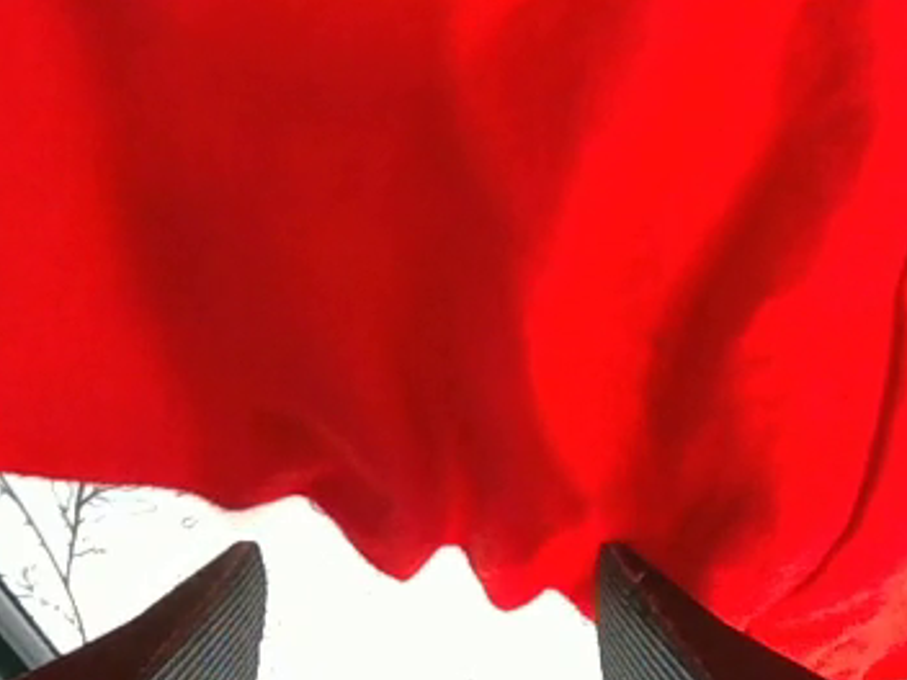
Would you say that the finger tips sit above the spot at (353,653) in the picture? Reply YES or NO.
YES.
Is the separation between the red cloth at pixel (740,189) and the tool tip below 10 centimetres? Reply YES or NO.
YES.
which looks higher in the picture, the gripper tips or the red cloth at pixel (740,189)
The red cloth at pixel (740,189).
